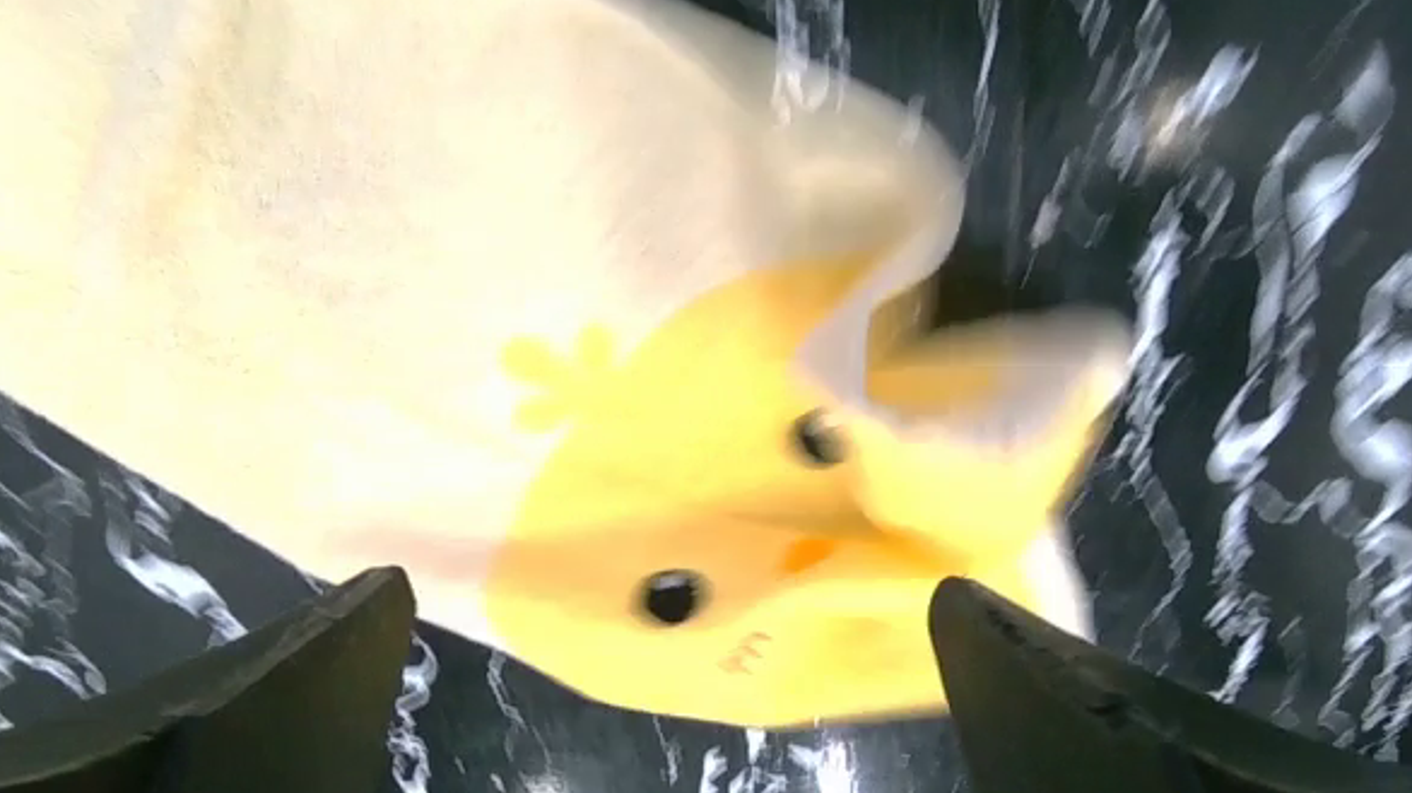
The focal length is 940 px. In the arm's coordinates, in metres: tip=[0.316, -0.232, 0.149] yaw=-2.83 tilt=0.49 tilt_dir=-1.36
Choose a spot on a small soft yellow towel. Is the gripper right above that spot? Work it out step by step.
Small soft yellow towel: pixel (425, 244)
Spot straight below the gripper: (652, 369)
Offset right in the picture ~ -0.063 m
Offset up in the picture ~ 0.034 m
Picture right, in the arm's axes = (cos(yaw), sin(yaw)) = (cos(-2.83), sin(-2.83)) = (-0.952, -0.307)
Picture up, in the arm's axes = (-sin(yaw), cos(yaw)) = (0.307, -0.952)
Move = offset right * picture right + offset up * picture up = -0.063 * (-0.952, -0.307) + 0.034 * (0.307, -0.952) = (0.070, -0.013) m
New position = tip + move = (0.316, -0.232) + (0.070, -0.013) = (0.386, -0.245) m
Length of the move = sqrt(0.070**2 + (-0.013)**2) = 0.071 m
Lined up (within 0.02 m)? 0.071 >= 0.02, so no
